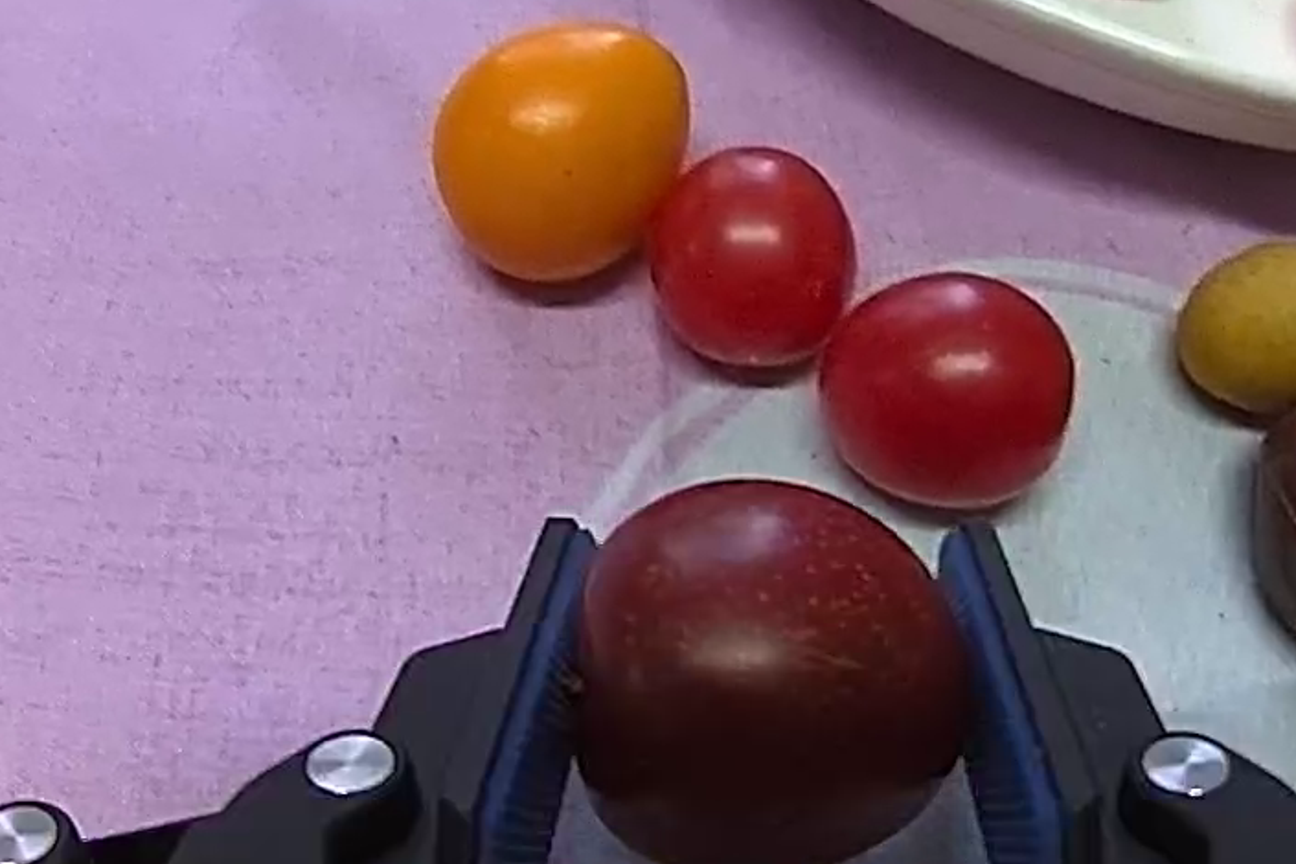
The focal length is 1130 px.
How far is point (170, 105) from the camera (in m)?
0.183
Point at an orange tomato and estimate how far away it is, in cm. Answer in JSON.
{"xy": [559, 151], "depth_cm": 14.8}
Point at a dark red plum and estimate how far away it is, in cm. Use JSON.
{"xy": [769, 675], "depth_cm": 8.9}
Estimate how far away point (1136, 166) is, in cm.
19.1
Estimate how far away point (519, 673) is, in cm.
8.8
